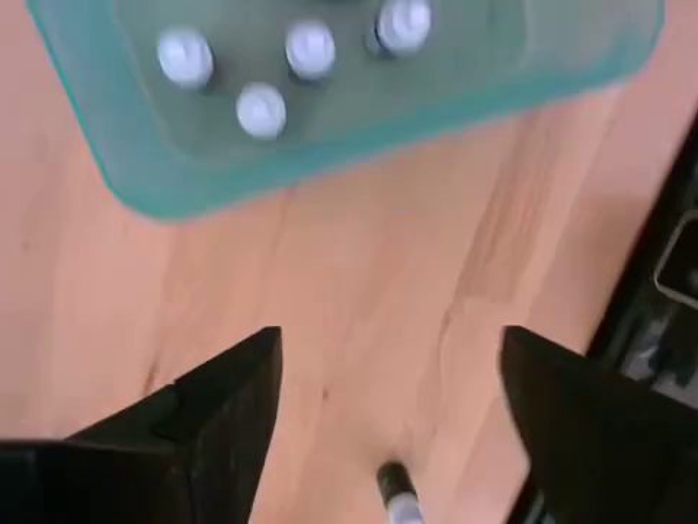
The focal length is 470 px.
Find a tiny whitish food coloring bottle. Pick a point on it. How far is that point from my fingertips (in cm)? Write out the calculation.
Where the fingertips would meet: pixel (393, 349), depth: about 11.0 cm
Tiny whitish food coloring bottle: pixel (186, 56), depth: about 15.7 cm
Forward = object depth - fingertip depth = 15.7 - 11.0 = 4.7 cm
Right of the fingertips: about -6.5 cm
Down from the fingertips: about -9.0 cm
Straight-line distance = sqrt(forward^2 + right^2 + down^2) = sqrt(4.7^2 + (-6.5)^2 + (-9.0)^2) = 12.1 cm
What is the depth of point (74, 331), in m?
0.217
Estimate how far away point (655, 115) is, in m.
0.233
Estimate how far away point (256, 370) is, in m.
0.082
